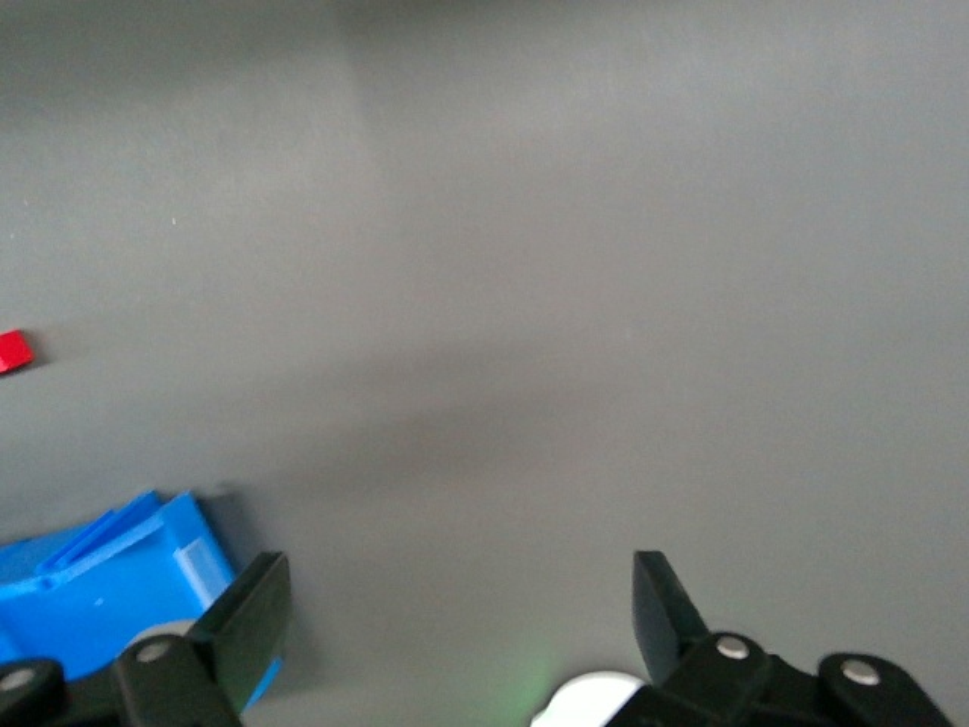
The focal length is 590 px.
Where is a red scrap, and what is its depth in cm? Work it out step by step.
Location: (14, 352)
Opposite edges: (18, 329), (18, 370)
Apparent size = 370 - 329 = 41 px
Actual size ~ 4.3 cm
Depth = focal length * actual size / apparent size = 590 * 4.3 / 41 = 61.9 cm
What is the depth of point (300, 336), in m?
0.592
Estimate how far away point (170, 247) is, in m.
0.571
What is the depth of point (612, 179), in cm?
52.5
